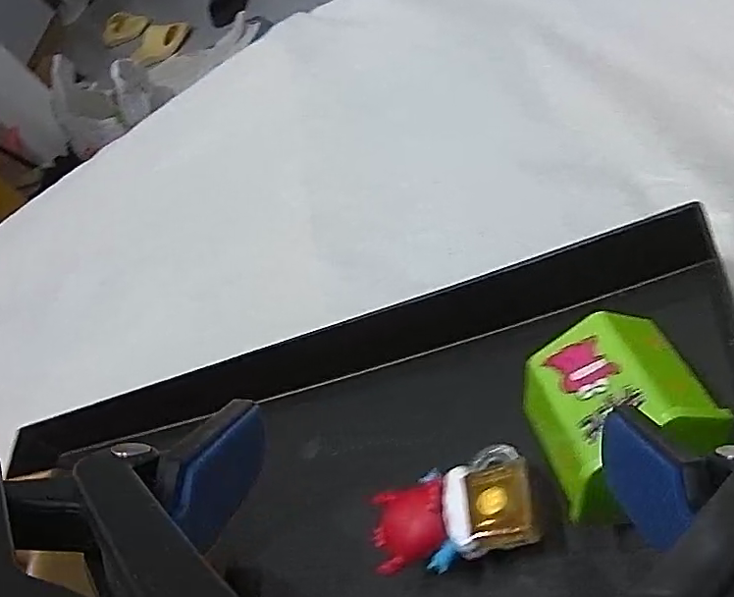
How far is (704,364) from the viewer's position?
0.795 ft

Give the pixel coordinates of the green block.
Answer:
(616, 393)

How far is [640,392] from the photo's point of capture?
0.661 feet

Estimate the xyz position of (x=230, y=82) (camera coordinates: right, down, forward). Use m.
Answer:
(-0.120, -0.182, 0.598)

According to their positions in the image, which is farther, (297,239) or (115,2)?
(115,2)

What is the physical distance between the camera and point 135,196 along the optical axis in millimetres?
587

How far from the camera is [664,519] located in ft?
0.316

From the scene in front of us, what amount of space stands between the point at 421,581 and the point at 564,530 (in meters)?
0.059

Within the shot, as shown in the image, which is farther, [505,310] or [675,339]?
[505,310]

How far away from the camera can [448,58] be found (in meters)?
0.445

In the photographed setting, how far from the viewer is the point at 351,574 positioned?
0.915 feet

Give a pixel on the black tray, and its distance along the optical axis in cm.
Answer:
(371, 349), 31.8 cm

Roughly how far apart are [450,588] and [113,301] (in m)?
0.363

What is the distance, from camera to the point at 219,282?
459mm

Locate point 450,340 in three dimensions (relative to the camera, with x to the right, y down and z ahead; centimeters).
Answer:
(3.6, 1.8, 30.9)

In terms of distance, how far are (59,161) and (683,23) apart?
71.21 inches

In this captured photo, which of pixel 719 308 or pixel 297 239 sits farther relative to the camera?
pixel 297 239

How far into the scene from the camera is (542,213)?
1.113ft

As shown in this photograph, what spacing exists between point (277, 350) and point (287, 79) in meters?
0.292
